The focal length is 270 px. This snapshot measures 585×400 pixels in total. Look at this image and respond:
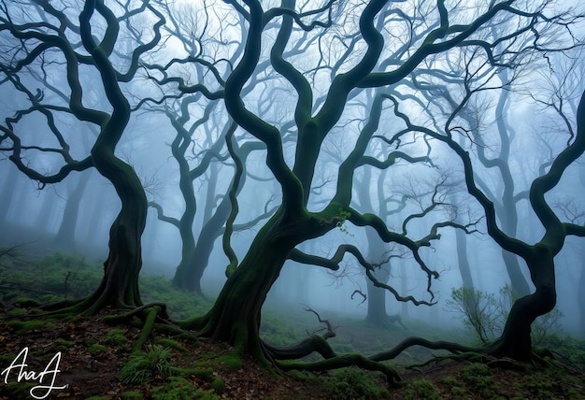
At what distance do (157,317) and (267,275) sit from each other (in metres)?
2.65

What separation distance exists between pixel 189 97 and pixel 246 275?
1217 cm

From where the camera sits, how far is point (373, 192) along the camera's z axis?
33.1 m

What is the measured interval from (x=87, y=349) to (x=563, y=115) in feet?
45.6

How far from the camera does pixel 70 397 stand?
3314 millimetres

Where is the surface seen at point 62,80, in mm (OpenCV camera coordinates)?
(-21295, -11014, 24625)

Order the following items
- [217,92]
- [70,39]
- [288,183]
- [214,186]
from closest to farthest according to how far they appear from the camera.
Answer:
[288,183], [217,92], [70,39], [214,186]

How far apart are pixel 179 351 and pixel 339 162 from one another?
1990 cm

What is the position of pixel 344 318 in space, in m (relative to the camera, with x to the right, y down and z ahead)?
(4.50, 10.26, 23.12)

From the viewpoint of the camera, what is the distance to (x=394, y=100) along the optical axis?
924cm

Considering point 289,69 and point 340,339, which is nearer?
point 289,69

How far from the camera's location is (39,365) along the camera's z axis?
3820 mm

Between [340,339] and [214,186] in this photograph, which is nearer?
[340,339]

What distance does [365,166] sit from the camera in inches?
887

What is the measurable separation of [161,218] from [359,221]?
41.6 ft

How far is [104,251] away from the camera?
87.8 ft

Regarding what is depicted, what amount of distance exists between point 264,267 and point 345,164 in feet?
13.2

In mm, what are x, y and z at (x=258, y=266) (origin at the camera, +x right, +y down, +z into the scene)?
(-787, 1541, 6145)

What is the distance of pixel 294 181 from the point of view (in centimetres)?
559

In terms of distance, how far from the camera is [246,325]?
590cm

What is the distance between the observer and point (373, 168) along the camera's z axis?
25797 mm

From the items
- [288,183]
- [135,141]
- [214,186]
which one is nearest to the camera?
[288,183]

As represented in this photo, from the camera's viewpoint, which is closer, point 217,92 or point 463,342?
point 217,92
